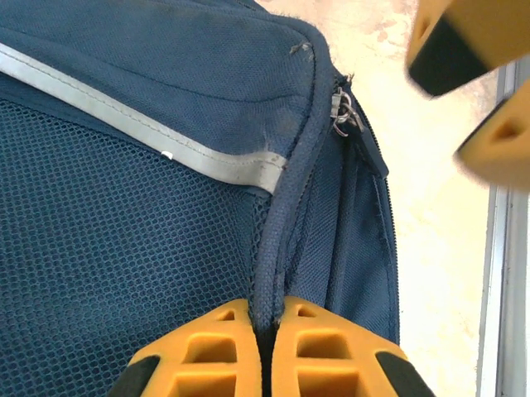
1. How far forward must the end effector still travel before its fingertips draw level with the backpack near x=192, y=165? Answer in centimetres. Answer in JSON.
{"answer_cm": 6.4}
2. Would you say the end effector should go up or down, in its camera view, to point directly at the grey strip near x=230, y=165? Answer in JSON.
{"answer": "up"}
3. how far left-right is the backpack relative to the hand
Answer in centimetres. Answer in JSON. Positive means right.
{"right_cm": -3.3}
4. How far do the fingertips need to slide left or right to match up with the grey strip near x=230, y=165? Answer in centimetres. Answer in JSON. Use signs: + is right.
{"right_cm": -1.6}
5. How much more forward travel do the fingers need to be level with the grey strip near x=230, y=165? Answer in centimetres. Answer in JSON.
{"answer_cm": 5.8}
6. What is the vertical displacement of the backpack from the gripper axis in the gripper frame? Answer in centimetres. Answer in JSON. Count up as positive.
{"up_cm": 2.3}
